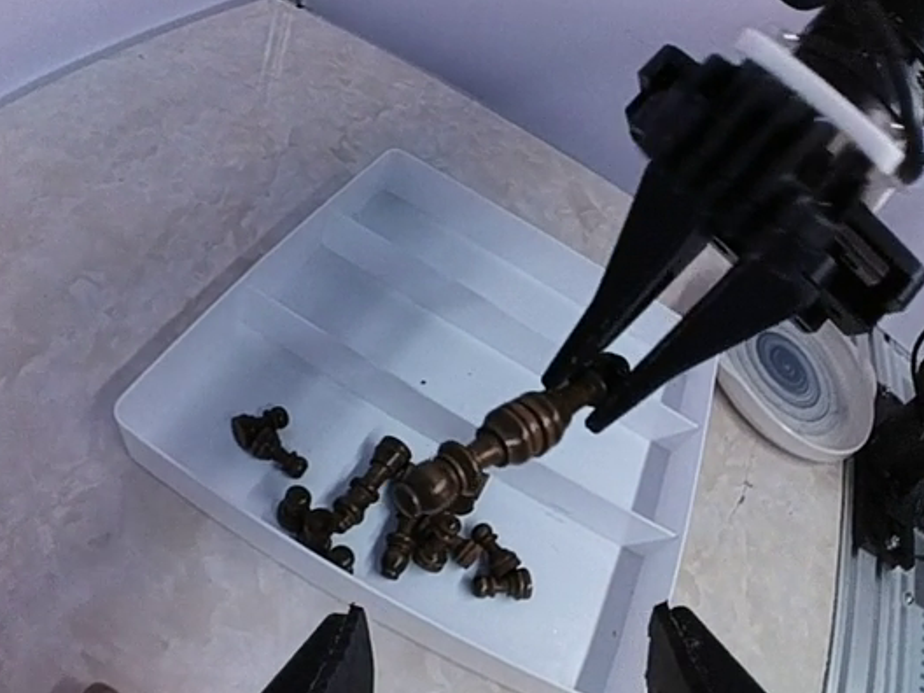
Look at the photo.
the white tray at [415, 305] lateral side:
Left.
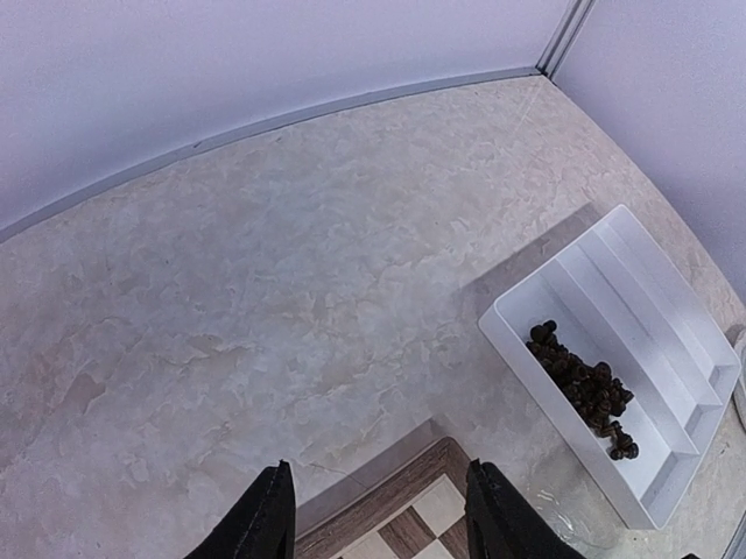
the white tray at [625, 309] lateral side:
Right.
